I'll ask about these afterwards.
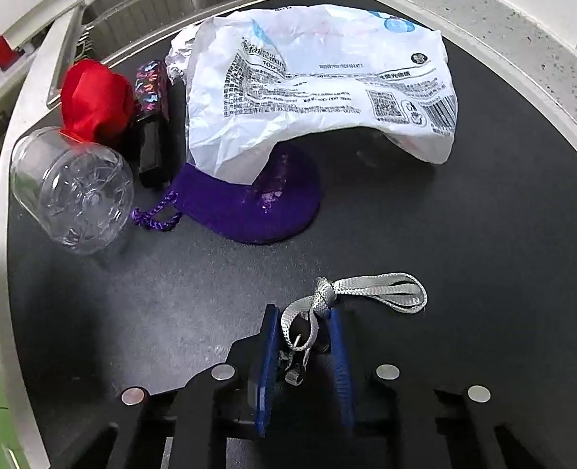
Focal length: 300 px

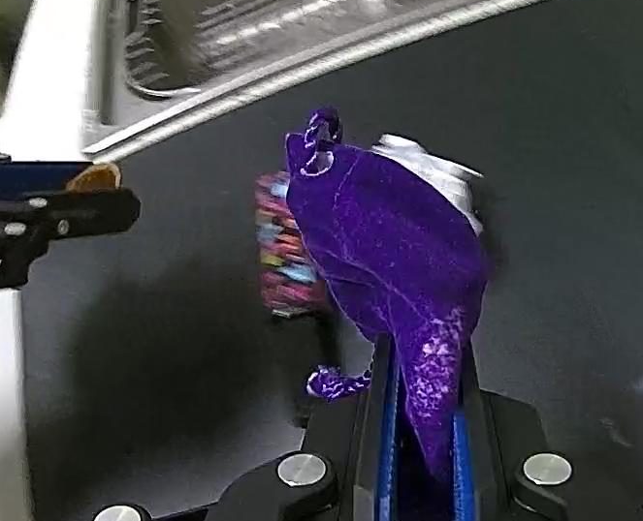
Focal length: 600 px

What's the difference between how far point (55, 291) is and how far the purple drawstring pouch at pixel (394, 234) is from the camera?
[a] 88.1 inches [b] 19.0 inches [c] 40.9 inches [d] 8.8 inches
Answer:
[d] 8.8 inches
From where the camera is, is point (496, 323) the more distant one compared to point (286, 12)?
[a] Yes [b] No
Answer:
[b] No
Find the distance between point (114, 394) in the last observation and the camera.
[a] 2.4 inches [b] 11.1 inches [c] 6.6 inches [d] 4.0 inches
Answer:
[b] 11.1 inches
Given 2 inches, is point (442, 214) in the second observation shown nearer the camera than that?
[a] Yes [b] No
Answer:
[b] No
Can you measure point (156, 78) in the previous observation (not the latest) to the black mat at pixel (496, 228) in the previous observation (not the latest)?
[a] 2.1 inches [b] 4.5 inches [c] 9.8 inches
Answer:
[c] 9.8 inches
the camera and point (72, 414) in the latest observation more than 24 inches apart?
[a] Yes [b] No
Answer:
[b] No
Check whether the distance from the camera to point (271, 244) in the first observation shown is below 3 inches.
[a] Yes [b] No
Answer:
[b] No
